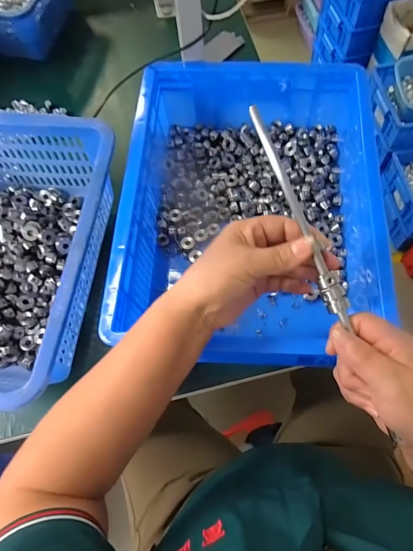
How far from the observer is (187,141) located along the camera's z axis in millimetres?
569

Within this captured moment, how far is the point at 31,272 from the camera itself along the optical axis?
1.512ft

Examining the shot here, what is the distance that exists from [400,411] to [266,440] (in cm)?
45.7

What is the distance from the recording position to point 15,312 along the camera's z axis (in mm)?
455

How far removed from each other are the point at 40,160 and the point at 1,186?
9.3cm

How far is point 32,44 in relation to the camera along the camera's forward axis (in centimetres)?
66.8

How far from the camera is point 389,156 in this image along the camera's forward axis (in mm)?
1303

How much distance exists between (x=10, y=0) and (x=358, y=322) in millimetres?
770

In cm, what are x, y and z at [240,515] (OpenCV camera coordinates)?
(2.5, 17.9, 22.4)

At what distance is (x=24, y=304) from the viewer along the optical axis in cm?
45.8

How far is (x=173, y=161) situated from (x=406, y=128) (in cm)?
109.0

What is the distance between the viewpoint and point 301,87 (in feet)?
1.680

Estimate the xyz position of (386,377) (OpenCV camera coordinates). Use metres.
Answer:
(0.137, 0.078, 0.234)

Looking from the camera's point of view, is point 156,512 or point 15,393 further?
point 156,512

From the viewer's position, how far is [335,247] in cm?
45.1

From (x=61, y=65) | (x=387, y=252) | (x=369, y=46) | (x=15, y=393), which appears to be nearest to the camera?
(x=15, y=393)

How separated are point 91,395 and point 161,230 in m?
0.277

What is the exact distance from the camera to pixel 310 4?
72.72 inches

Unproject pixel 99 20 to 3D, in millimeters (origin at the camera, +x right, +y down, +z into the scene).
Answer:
(-211, -506, 767)

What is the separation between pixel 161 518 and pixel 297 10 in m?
2.368

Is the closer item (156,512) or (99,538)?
(99,538)

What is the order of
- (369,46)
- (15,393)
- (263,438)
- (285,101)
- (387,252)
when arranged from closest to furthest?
1. (15,393)
2. (387,252)
3. (285,101)
4. (263,438)
5. (369,46)

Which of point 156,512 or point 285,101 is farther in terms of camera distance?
point 285,101
